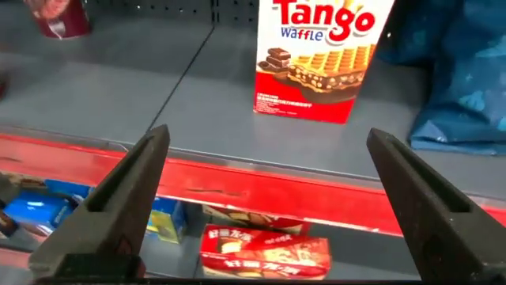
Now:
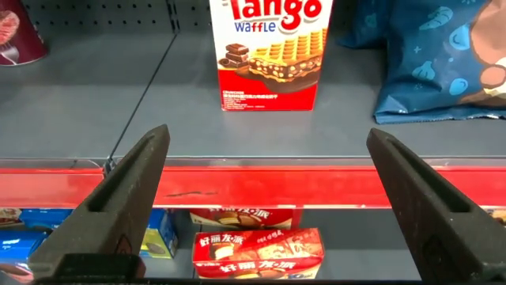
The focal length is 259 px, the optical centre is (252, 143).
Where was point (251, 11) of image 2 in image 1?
[300, 18]
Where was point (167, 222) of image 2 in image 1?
[179, 208]
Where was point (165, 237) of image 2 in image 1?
[176, 222]
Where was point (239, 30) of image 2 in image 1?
[285, 35]
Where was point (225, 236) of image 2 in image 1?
[234, 231]
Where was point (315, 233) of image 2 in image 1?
[324, 243]
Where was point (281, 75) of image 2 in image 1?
[320, 85]
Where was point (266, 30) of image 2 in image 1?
[312, 38]
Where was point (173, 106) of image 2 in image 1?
[205, 100]
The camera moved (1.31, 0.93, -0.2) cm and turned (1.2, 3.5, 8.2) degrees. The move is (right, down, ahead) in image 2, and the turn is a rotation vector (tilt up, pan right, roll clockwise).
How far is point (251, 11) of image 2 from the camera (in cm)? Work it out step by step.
Same point in image 1: (300, 18)
Lens distortion: small
Without the rotation = (300, 18) rotated by (-1.2, -3.5, -8.2) degrees = (266, 21)
Disparity in x = 266 - 251 = 15 px
Pixels from centre = 266 - 252 = 14 px
Depth = (focal length * move right - pixels from centre * move ahead) / disparity = (259 * 1.31 - 14 * (-0.2)) / 15 = (339.29 - (-2.8)) / 15 = 342.09 / 15 = 22.8 cm
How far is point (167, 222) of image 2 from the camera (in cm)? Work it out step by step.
Same point in image 1: (179, 208)
Lens distortion: small
Without the rotation = (179, 208) rotated by (-1.2, -3.5, -8.2) degrees = (172, 226)
Disparity in x = 172 - 167 = 5 px, too small to triangulate
Estimated depth ~ 54.8 cm
